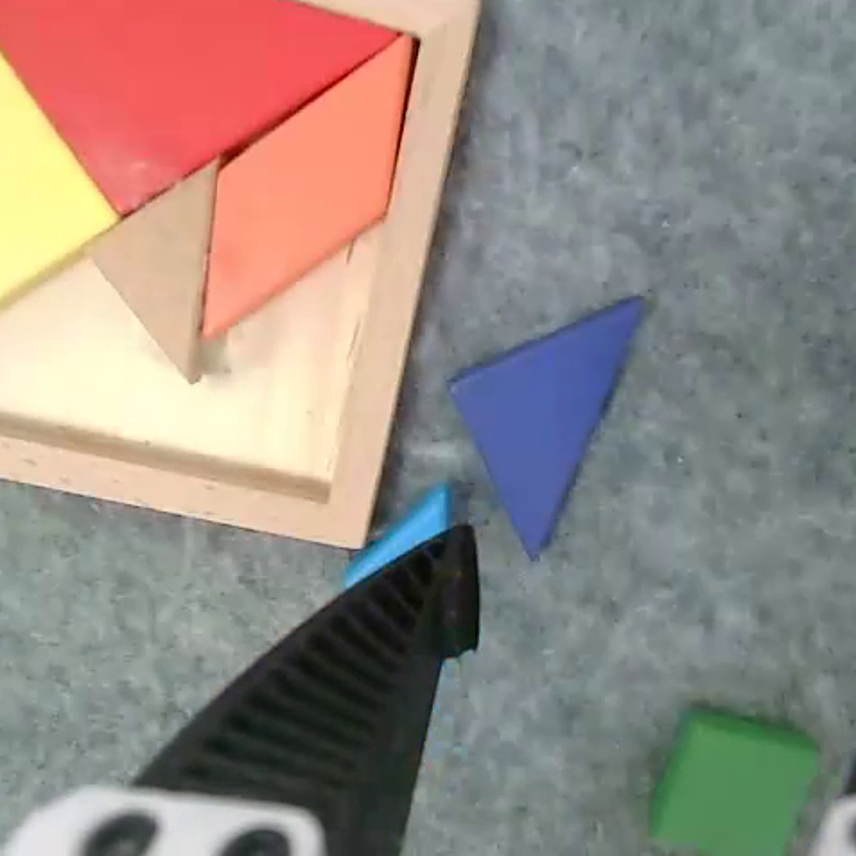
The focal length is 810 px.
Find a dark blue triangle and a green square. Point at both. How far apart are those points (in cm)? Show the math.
Dark blue triangle: pixel (544, 411), depth ≈ 18.7 cm
Green square: pixel (733, 781), depth ≈ 20.9 cm
Offset in the image plane ≈ 10.6 cm
Depth offset = 20.9 - 18.7 = 2.2 cm
Straight-line distance = √(offset in the image plane² + depth offset²) = √(10.6² + 2.2²) = 10.8 cm
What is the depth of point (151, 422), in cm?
18.9
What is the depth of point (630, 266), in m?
0.186
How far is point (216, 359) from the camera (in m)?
0.186
